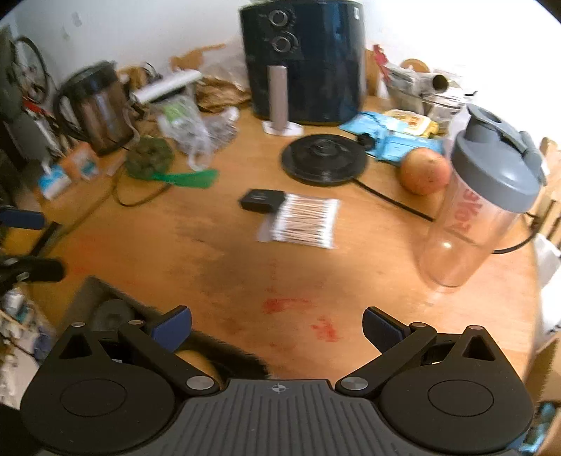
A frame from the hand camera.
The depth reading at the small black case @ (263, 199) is 34.0cm.
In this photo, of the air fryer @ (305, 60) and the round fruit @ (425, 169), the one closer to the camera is the round fruit.
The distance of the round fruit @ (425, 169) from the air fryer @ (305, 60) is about 28.1cm.
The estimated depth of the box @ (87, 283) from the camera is 21.9cm.
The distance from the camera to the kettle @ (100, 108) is 43.5cm.
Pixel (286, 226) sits 31.6cm from the camera.
